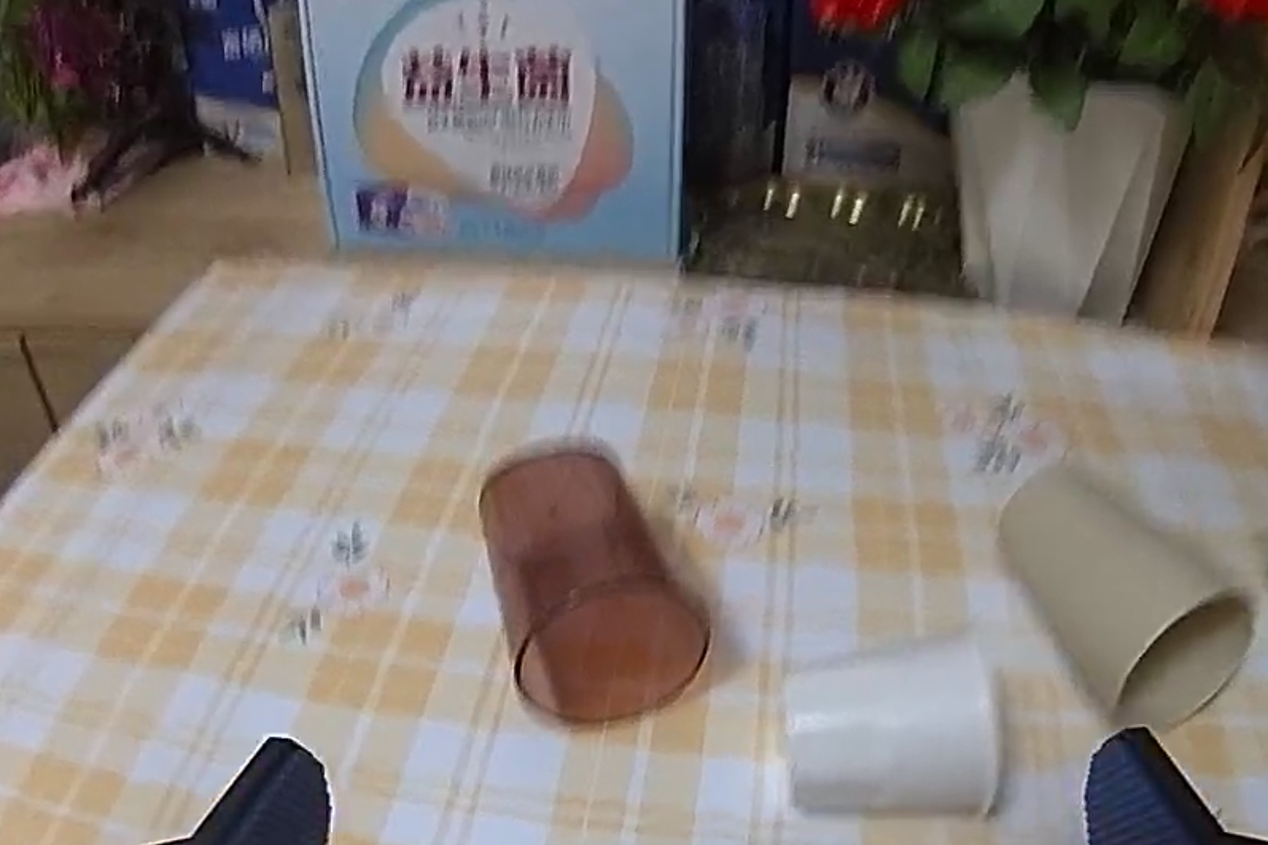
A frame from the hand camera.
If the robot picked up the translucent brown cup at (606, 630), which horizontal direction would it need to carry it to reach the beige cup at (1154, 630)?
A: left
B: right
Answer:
B
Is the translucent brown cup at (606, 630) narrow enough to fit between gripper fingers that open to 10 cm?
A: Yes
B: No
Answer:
A
